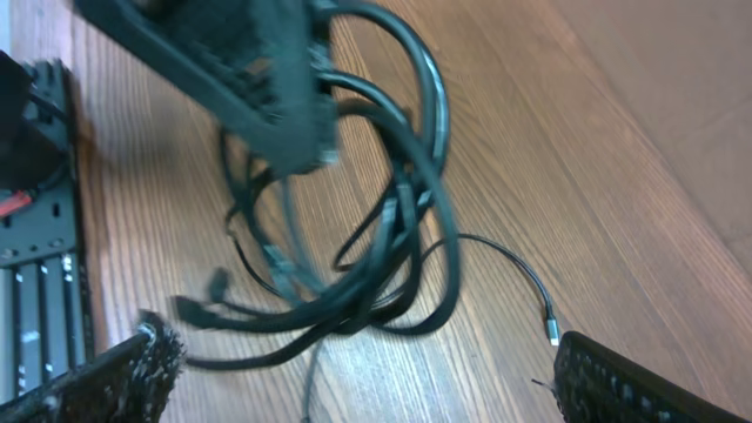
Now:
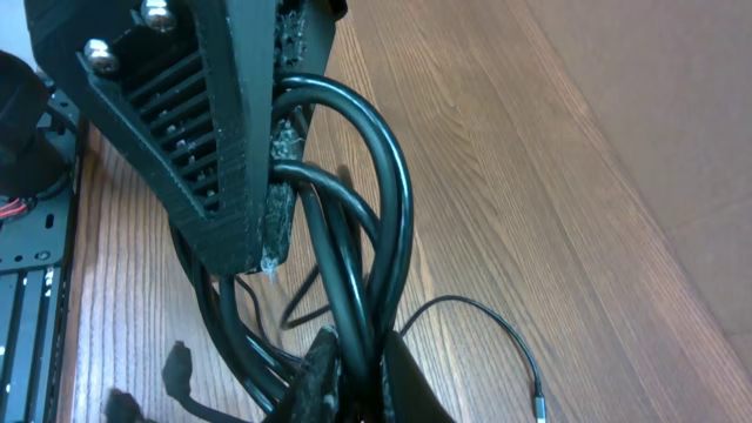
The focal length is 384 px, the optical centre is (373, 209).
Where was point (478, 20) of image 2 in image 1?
out of view
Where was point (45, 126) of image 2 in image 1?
[32, 117]
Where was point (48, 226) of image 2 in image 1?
[56, 215]
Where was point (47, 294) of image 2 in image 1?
[68, 278]
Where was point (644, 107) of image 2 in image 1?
[633, 26]
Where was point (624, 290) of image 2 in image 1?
[625, 212]
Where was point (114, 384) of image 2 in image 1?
hidden
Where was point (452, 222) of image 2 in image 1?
[451, 166]
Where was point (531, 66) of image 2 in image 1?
[514, 0]
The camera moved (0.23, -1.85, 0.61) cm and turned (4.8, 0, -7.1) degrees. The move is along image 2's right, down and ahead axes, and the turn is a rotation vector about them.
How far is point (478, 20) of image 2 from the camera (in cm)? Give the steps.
Match in image 1: out of view, so can't triangulate
Depth by eye ≈ 70.7 cm
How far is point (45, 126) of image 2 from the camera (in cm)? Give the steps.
Match in image 1: (32, 117)
Lens distortion: small
Corrected for the turn = (32, 117) rotated by (-4.8, 0, 7.1) degrees = (51, 110)
Disparity in y = 110 − 126 = -16 px
Pixels from centre = 110 − 209 = -99 px
Depth = (focal length × move down − pixels from centre × move ahead) ÷ disparity = (384 × (-1.85) − (-99) × 0.61) ÷ (-16) = (-710.4 − (-60.39)) ÷ (-16) = -650.01 ÷ (-16) = 40.6 cm
